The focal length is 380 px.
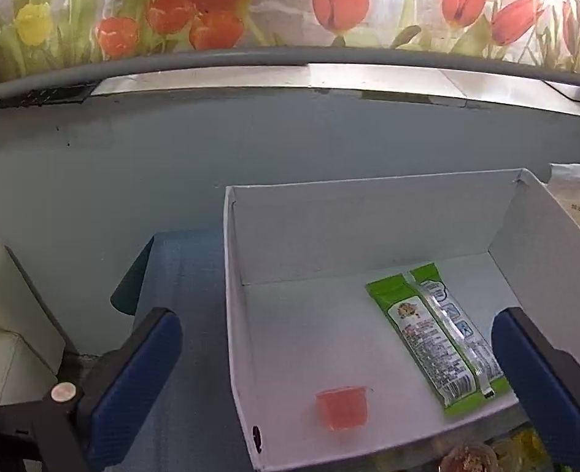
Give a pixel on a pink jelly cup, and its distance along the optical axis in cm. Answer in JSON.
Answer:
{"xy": [341, 408], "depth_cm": 27.4}

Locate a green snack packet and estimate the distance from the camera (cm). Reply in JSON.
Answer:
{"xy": [439, 341], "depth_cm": 29.9}

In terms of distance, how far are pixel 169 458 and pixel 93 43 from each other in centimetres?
38.9

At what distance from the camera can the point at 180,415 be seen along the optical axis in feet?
0.892

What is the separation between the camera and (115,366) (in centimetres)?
8.4

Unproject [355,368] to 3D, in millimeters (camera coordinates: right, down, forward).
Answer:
(52, 113, 304)

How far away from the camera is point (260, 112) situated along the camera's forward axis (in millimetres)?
430

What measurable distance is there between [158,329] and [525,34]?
1.634 ft

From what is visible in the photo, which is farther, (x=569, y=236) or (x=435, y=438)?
(x=569, y=236)

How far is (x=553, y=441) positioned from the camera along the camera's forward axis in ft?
0.204

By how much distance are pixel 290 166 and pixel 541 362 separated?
0.428 meters

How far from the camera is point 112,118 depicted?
423 millimetres

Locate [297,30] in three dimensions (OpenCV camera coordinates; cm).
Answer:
(0.3, -20.7, 34.4)

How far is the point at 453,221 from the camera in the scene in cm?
34.8

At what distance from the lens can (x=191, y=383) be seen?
0.964ft

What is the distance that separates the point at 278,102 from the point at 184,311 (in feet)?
0.835

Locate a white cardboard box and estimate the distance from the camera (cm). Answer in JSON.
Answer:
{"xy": [284, 243], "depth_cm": 33.2}

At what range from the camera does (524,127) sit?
0.445 metres

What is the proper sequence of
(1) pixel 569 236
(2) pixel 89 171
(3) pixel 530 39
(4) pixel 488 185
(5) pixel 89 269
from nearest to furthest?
(1) pixel 569 236 → (4) pixel 488 185 → (3) pixel 530 39 → (2) pixel 89 171 → (5) pixel 89 269

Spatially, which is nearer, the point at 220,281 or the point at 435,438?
the point at 435,438
